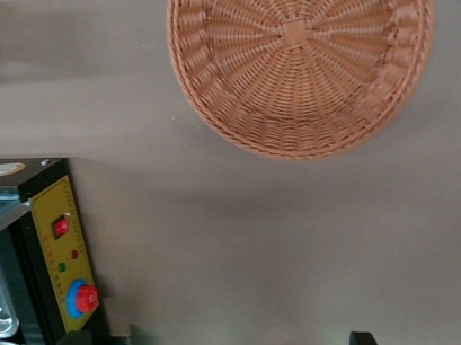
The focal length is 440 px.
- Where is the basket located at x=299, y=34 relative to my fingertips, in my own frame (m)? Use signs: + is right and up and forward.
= (+0.066, +0.187, +0.398)
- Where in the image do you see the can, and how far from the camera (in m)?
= not in the image
